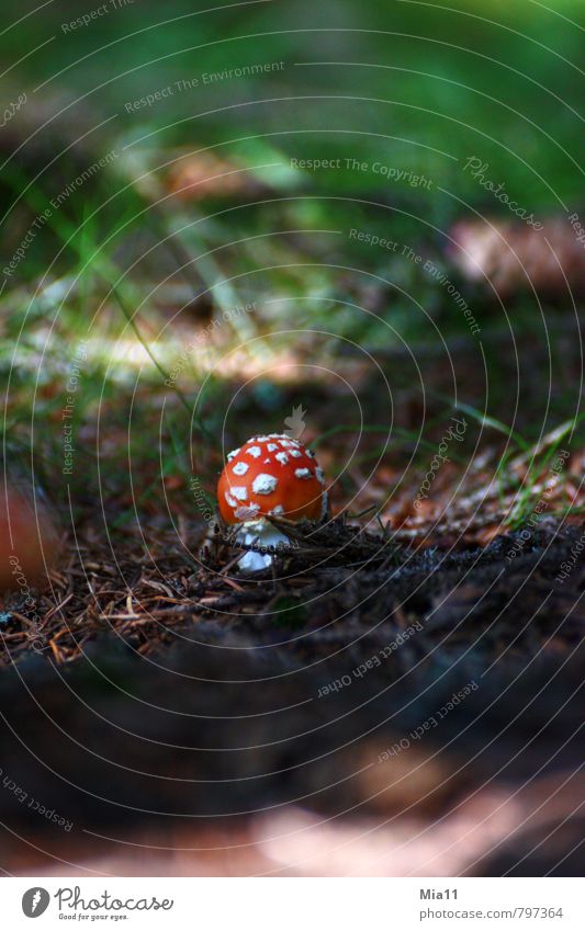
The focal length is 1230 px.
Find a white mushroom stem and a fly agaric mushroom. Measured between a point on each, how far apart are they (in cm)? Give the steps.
White mushroom stem: pixel (261, 542), depth: about 59.2 cm
Fly agaric mushroom: pixel (269, 492), depth: about 59.4 cm
Gap in the image plane: about 2.4 cm
Depth gap = 59.4 - 59.2 = 0.2 cm
Straight-line distance = sqrt(gap in the image plane^2 + depth gap^2) = sqrt(2.4^2 + 0.2^2) = 2.4 cm
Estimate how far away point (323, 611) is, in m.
0.521
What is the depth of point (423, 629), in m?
0.512
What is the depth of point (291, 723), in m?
0.527
